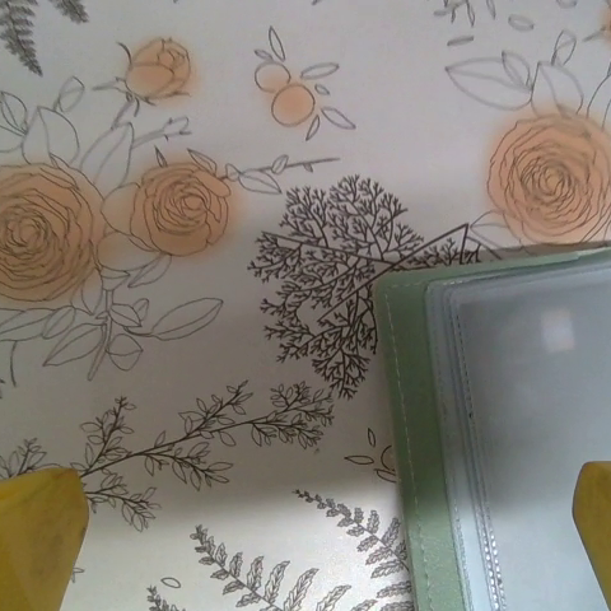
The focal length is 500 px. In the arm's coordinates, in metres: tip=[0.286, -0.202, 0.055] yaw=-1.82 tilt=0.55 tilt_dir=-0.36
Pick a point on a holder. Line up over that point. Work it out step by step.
Holder: at (413, 421)
Spot straight below the gripper: (319, 447)
Offset right in the image ≈ 0.026 m
Offset up in the image ≈ 0.007 m
Image right, in the arm's axes = (cos(yaw), sin(yaw)) = (cos(-1.82), sin(-1.82)) = (-0.247, -0.969)
Image up, in the arm's axes = (-sin(yaw), cos(yaw)) = (0.969, -0.247)
Move = offset right × image right + offset up × image up = 0.026 × (-0.247, -0.969) + 0.007 × (0.969, -0.247) = (0.000, -0.027) m
Goal = tip + move = (0.286, -0.202) + (0.000, -0.027) = (0.286, -0.229) m
Distance to move = √(0.000² + (-0.027)²) = 0.027 m
Lined up to begin with (within 0.02 m)? 0.027 ≥ 0.02, so no
